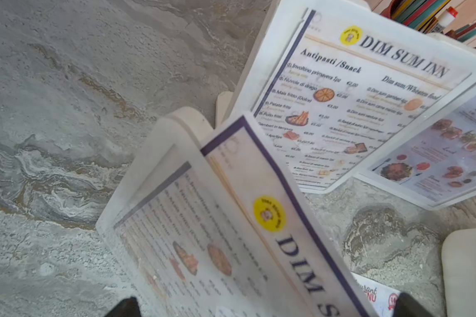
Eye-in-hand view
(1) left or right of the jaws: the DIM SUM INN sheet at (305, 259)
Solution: right
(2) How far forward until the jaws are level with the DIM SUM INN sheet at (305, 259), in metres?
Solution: 0.006
